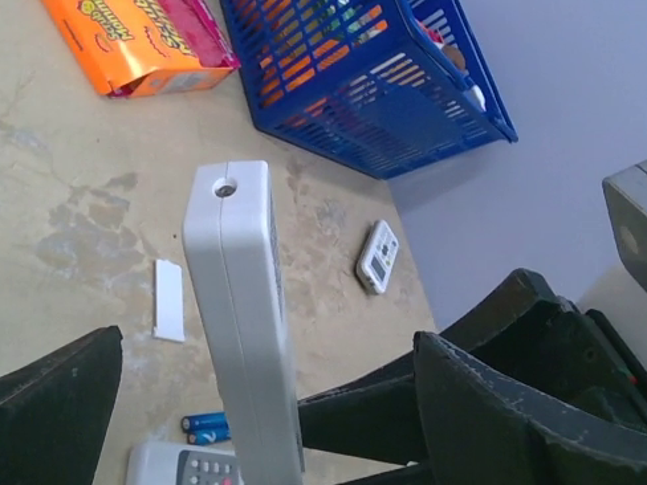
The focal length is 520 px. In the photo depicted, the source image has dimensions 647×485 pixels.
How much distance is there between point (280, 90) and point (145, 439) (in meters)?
0.383

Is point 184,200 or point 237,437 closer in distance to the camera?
point 237,437

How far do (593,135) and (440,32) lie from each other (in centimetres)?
27.9

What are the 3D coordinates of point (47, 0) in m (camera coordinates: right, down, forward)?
(-0.211, -0.185, 0.385)

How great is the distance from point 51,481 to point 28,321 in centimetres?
21.9

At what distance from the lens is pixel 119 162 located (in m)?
0.391

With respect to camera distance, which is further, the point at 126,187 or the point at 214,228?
the point at 126,187

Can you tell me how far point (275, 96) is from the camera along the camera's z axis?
0.567m

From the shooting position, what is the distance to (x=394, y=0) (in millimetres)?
458

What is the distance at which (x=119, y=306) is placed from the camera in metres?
0.341

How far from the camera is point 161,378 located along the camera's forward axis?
347mm

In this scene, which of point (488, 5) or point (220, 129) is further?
point (488, 5)

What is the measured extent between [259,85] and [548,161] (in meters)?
0.464

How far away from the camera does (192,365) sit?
374mm

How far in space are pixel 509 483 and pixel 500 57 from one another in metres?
0.871

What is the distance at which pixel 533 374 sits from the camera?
190 mm

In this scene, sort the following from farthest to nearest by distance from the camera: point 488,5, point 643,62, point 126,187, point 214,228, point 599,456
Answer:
point 488,5 > point 643,62 > point 126,187 > point 214,228 > point 599,456

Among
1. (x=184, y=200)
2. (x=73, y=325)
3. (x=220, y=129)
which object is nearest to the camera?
(x=73, y=325)

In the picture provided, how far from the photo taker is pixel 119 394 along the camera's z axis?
0.315 meters

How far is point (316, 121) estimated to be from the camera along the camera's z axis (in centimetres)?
59.3

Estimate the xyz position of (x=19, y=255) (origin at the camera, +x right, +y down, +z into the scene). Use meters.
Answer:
(-0.181, 0.007, 0.295)

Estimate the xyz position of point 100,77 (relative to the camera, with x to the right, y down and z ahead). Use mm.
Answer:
(-173, -128, 392)

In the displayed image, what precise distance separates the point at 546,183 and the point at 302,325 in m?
0.483
